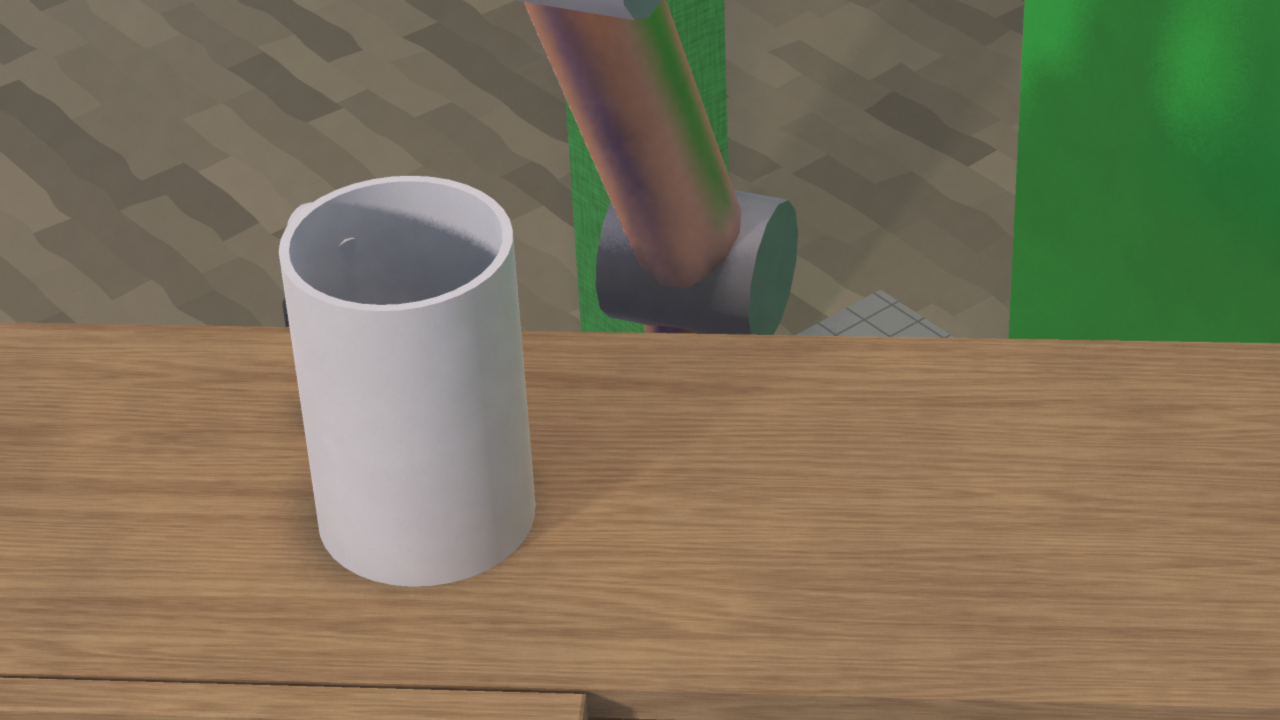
Could you tell me how far apart the mug at [411, 377] and point [1078, 284] really are?
=> roughly 65 cm
Check whether the mug at [411, 377] lies at a greater depth than point [1078, 284].
=> no
Between point [541, 64] and point [1081, 540], what's closest to the camera?
=> point [1081, 540]
Where along the depth axis is point [52, 539], counting from the camera?
=> roughly 91 cm
